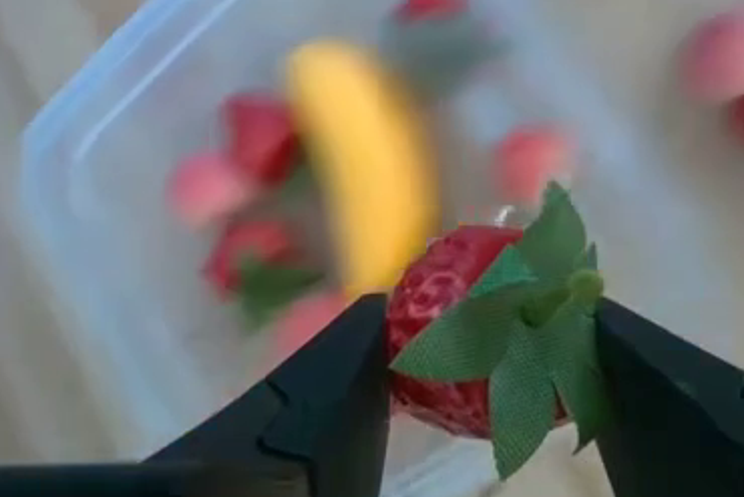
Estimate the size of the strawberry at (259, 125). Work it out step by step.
True span ≈ 3.3 cm
Opposite edges: (254, 92), (269, 184)
Span in the image = √((269 - 254)² + (184 - 92)²) = 93 px
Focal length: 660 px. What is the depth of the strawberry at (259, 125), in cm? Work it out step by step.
Depth = focal length · true span / span in the image = 660 · 3.3 / 93 = 23.4 cm
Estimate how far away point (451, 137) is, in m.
0.240
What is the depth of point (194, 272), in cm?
27.8
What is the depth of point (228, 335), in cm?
27.4
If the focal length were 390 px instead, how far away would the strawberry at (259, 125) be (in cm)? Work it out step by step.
Depth = focal length · true span / span in the image = 390 · 3.3 / 93 = 13.8 cm
